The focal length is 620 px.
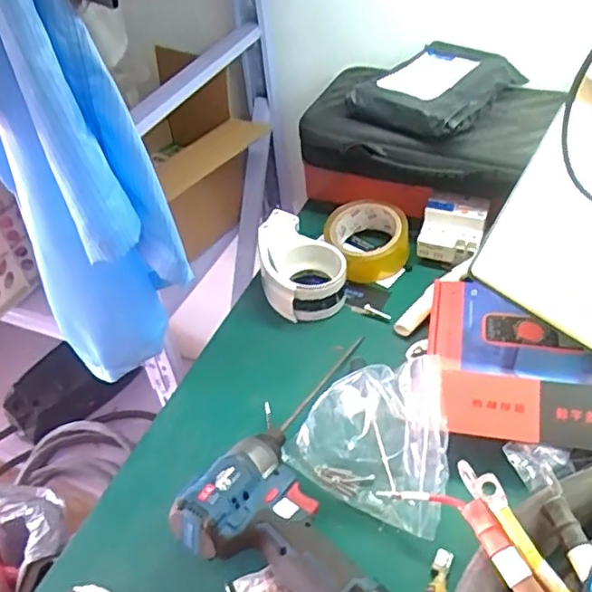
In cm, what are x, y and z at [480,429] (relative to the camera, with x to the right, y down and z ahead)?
(16.5, 12.0, 55.8)

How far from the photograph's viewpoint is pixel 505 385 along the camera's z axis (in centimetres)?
57.5

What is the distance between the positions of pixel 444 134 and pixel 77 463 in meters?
1.169

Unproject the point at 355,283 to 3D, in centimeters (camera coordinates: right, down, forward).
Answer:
(7.4, -1.5, 78.1)

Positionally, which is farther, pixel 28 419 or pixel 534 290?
pixel 28 419

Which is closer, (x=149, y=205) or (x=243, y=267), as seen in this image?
(x=149, y=205)

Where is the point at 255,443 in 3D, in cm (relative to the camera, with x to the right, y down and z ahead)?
(-3.6, 13.3, 56.2)

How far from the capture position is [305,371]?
0.691 meters

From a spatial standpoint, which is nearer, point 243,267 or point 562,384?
point 562,384

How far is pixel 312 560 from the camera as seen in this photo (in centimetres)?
47.4

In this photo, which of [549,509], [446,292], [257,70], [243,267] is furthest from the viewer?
[243,267]

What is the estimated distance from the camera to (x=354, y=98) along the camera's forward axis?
74.8 cm

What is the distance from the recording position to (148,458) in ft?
2.034

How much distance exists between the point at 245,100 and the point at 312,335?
1.535ft

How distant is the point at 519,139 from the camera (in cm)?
72.2

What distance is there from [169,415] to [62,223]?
228 mm

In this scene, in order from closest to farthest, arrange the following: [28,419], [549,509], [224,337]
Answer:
[549,509] < [224,337] < [28,419]

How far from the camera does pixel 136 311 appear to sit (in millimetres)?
662

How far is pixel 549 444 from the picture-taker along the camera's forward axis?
549 millimetres

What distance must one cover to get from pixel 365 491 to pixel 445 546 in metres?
0.085

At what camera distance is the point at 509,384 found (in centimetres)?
57.6

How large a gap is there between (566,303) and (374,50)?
0.680 m

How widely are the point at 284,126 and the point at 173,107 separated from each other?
30.2 centimetres
